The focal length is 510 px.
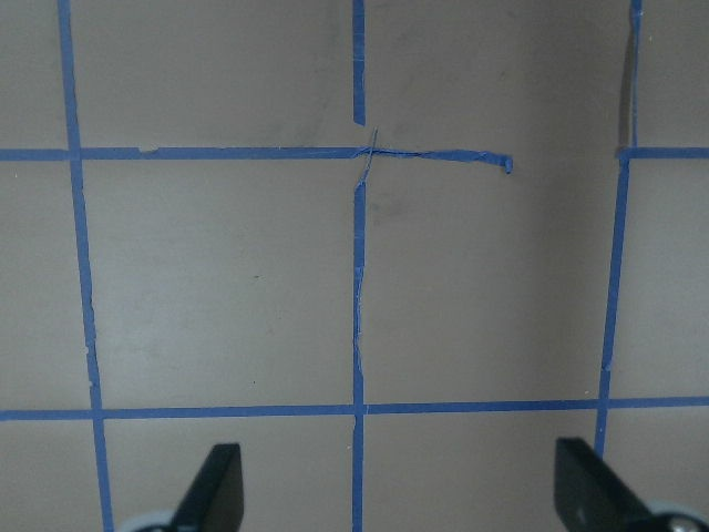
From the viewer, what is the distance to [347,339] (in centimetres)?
48.2

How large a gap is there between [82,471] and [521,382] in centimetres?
43.2

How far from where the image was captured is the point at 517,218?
46.9 cm

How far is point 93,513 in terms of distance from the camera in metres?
0.50

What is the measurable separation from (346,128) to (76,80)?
231mm

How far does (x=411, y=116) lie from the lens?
449 millimetres

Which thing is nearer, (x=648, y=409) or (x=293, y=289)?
(x=293, y=289)

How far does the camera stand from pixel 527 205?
0.47 m

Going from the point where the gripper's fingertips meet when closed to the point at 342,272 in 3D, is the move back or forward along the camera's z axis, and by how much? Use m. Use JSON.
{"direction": "forward", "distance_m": 0.310}

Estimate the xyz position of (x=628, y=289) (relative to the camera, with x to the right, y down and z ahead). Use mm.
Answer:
(257, 21, 485)

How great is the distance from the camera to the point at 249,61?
0.44m

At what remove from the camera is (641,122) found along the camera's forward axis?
0.46 m

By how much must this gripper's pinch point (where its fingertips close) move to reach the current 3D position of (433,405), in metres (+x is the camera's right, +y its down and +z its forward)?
(0.063, 0.075, 0.336)

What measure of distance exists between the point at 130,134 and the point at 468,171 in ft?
0.97

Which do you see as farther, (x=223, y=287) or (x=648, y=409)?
(x=648, y=409)

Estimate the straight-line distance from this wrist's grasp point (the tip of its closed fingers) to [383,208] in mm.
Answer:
322

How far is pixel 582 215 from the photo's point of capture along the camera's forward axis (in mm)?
470

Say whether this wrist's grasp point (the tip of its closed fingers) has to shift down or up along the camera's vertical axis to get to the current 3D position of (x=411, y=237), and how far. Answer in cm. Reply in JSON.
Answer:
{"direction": "up", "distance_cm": 8.5}

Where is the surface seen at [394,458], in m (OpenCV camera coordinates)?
(0.038, 0.187, 0.505)

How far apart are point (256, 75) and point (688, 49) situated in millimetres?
378

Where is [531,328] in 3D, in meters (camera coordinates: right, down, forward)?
(0.166, 0.057, 0.487)

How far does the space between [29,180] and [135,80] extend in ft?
0.42

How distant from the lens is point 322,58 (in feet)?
1.44

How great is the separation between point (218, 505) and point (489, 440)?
431 millimetres
